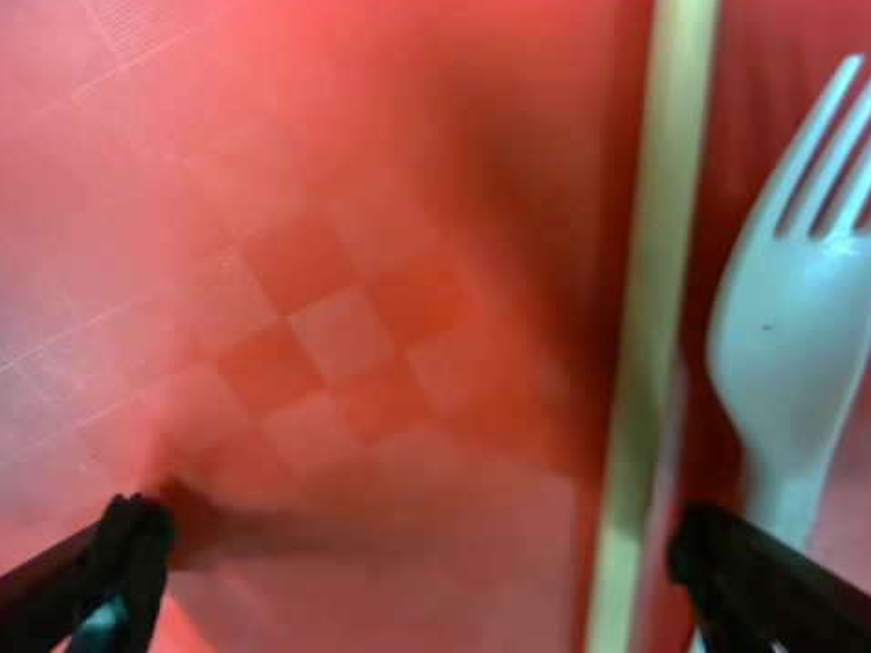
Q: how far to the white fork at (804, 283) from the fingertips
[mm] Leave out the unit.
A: 69
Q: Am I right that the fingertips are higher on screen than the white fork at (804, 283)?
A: no
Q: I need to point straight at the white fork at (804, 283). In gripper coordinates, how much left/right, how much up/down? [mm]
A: 55 right; 40 up
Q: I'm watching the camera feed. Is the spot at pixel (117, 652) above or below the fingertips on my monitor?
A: below
